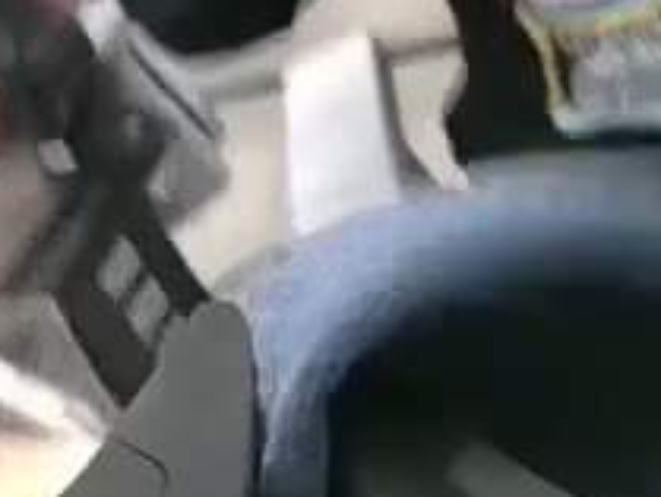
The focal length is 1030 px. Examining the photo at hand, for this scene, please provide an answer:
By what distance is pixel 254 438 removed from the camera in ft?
0.260

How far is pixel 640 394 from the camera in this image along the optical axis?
0.381 ft

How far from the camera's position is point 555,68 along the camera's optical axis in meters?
0.744

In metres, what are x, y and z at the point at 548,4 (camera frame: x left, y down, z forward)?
(-0.143, -0.165, 0.713)

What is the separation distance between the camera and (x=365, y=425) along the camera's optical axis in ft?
0.258

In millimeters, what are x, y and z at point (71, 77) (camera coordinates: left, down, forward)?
(206, -135, 785)

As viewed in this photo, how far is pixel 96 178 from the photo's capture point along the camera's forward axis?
0.816m

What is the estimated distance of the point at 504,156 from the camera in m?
0.816

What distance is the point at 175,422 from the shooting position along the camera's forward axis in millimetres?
77

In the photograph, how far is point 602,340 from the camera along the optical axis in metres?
0.112

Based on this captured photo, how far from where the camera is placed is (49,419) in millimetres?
618

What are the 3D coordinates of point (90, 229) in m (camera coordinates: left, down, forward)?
(0.188, -0.014, 0.782)
